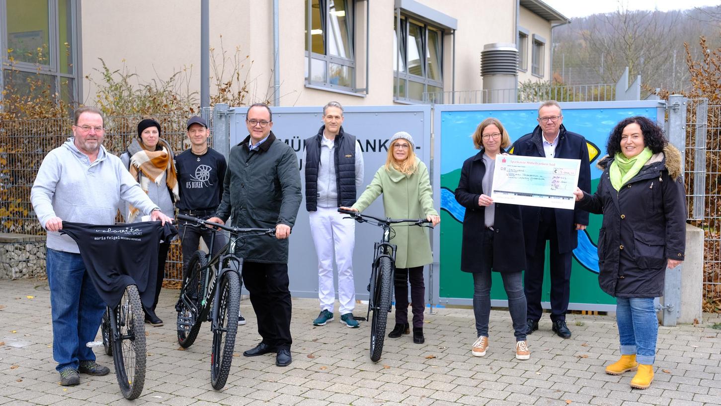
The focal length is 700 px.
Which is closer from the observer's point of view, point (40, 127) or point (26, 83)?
point (40, 127)

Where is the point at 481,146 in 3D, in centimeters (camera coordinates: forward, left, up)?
(584, -101, 47)

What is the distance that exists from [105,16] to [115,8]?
0.28 m

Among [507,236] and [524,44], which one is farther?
[524,44]

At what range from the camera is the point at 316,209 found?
6.71 m

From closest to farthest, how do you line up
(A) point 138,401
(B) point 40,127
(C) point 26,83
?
(A) point 138,401 → (B) point 40,127 → (C) point 26,83

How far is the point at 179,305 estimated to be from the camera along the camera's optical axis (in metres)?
5.80

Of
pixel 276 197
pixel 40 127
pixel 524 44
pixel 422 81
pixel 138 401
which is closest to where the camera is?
pixel 138 401

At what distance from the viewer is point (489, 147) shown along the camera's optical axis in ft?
18.9

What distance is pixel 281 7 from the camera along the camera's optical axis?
1221 centimetres

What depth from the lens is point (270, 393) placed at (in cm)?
477

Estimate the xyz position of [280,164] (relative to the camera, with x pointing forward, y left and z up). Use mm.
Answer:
(5395, 615, 294)

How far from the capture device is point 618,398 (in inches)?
182

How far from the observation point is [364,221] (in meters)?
5.60

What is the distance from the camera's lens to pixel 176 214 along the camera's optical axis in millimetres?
8109

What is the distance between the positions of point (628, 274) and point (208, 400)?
9.90ft

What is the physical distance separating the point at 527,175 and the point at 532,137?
2.28 feet

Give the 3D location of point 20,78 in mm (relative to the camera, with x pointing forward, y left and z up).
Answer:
(12109, 5901, 2152)

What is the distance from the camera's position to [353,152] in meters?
6.60

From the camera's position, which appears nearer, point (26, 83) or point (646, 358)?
point (646, 358)

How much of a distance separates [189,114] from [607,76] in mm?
21572

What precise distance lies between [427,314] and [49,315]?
394 cm

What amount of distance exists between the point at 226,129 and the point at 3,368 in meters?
3.46
